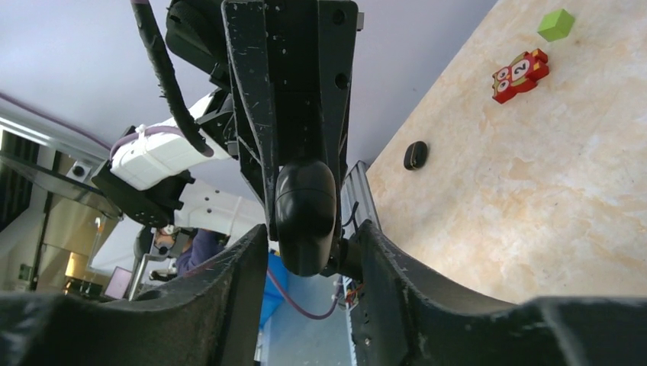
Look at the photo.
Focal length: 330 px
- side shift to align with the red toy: Right: 26.4 cm.
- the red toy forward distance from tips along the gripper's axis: 31.0 cm.
